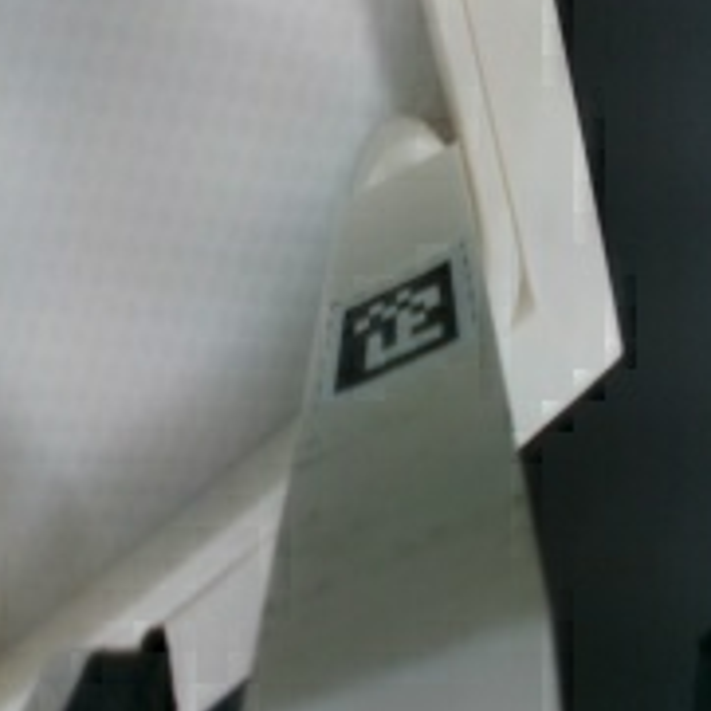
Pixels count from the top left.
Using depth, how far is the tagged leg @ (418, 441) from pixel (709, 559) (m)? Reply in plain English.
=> My estimate is 0.191 m.
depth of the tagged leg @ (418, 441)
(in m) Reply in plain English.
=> Close to 0.083 m.
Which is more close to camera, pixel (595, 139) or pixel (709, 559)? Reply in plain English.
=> Pixel (595, 139) is nearer the lens.
